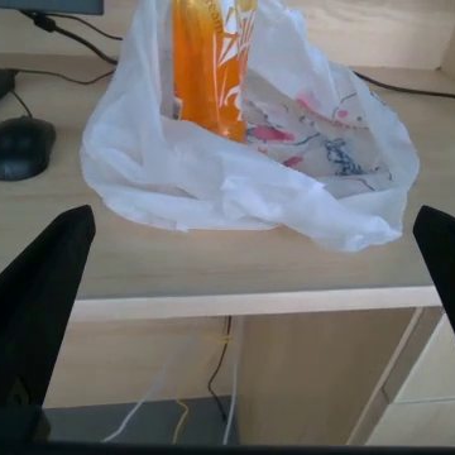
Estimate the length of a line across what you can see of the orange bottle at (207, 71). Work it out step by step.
Actual size: about 5.9 cm
Edges: (175, 71), (245, 71)
Apparent size = 245 - 175 = 70 px
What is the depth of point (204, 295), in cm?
25.5
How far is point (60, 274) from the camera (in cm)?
10.3
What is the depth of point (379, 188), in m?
0.32
